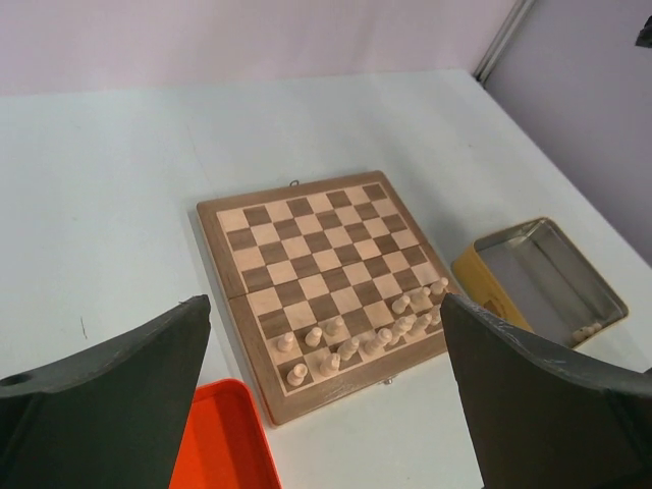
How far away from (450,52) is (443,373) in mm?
716

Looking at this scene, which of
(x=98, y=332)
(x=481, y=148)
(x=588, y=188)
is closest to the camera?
(x=98, y=332)

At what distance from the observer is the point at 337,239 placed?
20.77 inches

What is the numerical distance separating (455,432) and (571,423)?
1.422 feet

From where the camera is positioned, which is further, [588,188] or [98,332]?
[588,188]

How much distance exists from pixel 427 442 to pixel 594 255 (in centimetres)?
47.4

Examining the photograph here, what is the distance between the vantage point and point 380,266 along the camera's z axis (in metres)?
0.521

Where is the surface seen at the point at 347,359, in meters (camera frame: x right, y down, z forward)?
(0.020, 0.122, 0.436)

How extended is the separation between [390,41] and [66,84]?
0.567m

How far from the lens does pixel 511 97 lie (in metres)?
0.938

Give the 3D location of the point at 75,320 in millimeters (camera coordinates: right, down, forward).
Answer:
(-266, 77, 414)

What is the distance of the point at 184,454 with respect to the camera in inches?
14.66

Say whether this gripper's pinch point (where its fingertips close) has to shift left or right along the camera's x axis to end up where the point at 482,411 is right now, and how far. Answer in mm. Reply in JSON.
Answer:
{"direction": "right", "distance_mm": 44}

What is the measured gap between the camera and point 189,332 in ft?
0.418

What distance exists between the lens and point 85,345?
1.324ft

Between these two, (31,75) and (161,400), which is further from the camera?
(31,75)

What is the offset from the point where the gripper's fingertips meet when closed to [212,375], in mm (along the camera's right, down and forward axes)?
(-122, 118, 271)

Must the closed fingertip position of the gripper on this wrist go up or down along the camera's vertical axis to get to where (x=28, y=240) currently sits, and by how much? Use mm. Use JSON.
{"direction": "up", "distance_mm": 25}

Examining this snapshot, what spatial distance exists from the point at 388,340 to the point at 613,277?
48.6 centimetres

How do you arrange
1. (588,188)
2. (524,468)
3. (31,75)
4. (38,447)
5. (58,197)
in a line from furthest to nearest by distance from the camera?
(588,188)
(31,75)
(58,197)
(524,468)
(38,447)

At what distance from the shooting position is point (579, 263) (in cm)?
59.4

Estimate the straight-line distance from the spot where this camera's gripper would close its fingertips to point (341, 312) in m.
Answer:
0.327

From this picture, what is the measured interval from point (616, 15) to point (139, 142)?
860 millimetres

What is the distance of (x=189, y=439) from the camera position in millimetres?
380

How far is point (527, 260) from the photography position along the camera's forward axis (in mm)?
626

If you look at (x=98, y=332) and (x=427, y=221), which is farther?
(x=427, y=221)

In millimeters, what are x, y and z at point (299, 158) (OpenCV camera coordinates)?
(-48, -140, 628)
